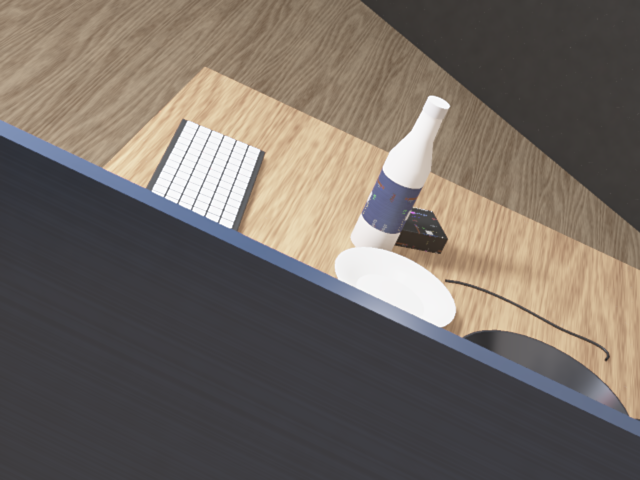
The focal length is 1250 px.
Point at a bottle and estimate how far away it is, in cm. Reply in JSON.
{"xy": [400, 182], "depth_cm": 165.2}
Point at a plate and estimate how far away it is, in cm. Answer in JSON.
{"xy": [397, 283], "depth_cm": 166.4}
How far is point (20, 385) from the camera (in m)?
0.998
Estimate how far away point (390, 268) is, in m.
1.677
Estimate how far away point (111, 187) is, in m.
0.901
